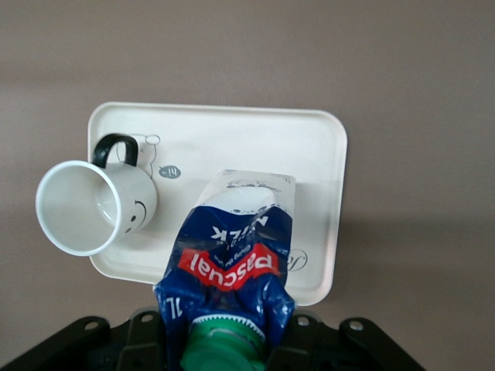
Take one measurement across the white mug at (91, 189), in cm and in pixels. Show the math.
Physical size ≈ 8.6 cm
Opposite edges: (75, 161), (119, 238)
Apparent size = √((119 - 75)² + (238 - 161)²) = 89 px
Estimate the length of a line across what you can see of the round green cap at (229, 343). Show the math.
Physical size ≈ 2.6 cm
Opposite edges: (187, 343), (263, 343)
Apparent size = 263 - 187 = 76 px
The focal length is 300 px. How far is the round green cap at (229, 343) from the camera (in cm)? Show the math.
Distance from the camera = focal length · physical size / apparent size = 300 · 2.6 / 76 = 10.3 cm
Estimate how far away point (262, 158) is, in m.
0.342
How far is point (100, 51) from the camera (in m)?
0.365
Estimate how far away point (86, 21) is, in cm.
36.4
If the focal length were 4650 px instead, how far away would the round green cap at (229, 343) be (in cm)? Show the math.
Distance from the camera = focal length · physical size / apparent size = 4650 · 2.6 / 76 = 159.1 cm
